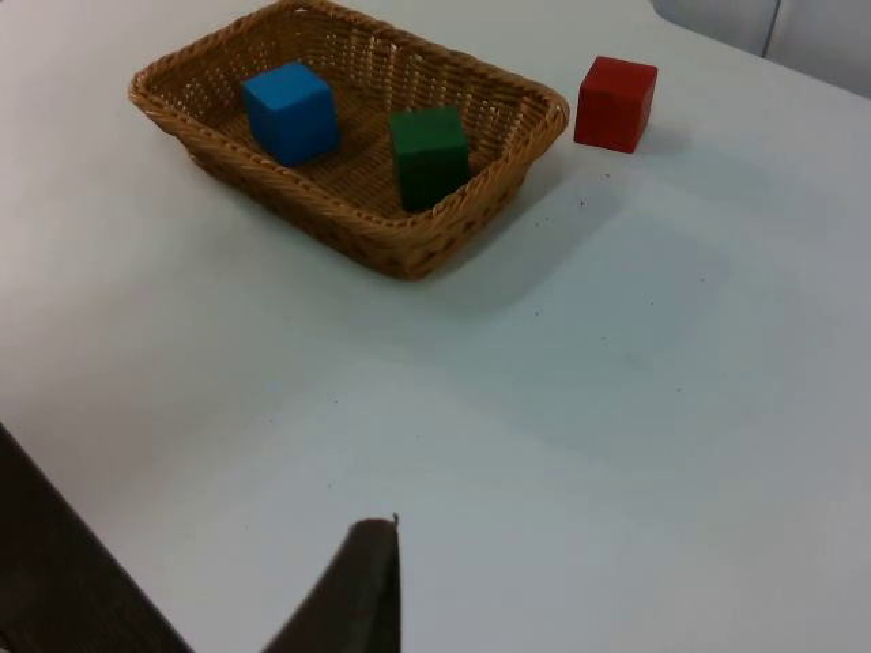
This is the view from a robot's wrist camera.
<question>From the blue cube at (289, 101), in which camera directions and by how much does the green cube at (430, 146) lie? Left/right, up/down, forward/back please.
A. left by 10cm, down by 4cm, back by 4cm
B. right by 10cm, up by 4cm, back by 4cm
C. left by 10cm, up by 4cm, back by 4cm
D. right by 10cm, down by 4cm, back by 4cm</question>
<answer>D. right by 10cm, down by 4cm, back by 4cm</answer>
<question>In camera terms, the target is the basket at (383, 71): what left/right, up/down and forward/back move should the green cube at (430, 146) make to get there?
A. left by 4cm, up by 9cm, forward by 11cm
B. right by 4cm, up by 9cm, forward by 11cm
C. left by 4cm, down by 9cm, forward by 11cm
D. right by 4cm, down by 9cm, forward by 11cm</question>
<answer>A. left by 4cm, up by 9cm, forward by 11cm</answer>
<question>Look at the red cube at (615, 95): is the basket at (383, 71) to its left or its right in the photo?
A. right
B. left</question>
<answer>B. left</answer>
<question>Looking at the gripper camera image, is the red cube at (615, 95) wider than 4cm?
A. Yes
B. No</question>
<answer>A. Yes</answer>
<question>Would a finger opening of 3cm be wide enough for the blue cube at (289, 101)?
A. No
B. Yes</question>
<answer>A. No</answer>
